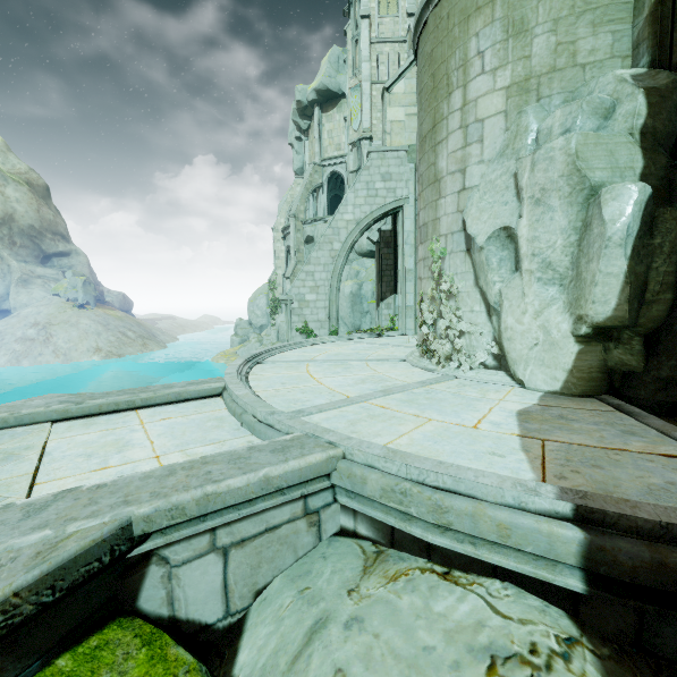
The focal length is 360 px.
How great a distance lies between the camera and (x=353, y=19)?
32793 millimetres

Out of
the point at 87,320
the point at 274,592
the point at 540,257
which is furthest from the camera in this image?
the point at 87,320

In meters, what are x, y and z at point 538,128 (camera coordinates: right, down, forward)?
(3.21, -3.39, 5.89)

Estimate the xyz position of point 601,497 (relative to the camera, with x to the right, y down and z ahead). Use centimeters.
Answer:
(175, 106, 249)

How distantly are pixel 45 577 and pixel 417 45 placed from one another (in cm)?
1100

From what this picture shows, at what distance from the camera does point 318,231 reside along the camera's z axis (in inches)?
1432

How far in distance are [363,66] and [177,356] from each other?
43.4 meters

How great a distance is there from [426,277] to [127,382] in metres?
44.0

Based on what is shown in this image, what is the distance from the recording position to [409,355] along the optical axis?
31.1ft

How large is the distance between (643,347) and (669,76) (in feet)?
12.2

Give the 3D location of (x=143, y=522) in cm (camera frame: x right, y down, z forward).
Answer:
(-133, 125, 246)

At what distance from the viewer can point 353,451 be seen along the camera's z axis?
334 centimetres

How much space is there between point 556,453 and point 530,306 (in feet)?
9.32

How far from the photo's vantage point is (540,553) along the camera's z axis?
2.45 m

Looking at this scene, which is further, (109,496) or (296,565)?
(296,565)

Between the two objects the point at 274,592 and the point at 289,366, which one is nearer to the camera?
the point at 274,592

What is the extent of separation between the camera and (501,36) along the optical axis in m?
6.21

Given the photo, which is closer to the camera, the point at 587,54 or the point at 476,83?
the point at 587,54

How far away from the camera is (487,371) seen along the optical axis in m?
6.79

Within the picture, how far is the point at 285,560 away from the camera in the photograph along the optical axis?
3.26 m

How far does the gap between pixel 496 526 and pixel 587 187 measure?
472 cm

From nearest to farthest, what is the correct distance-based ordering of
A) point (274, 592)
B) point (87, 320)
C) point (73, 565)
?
point (73, 565), point (274, 592), point (87, 320)

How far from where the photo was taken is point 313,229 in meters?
36.6
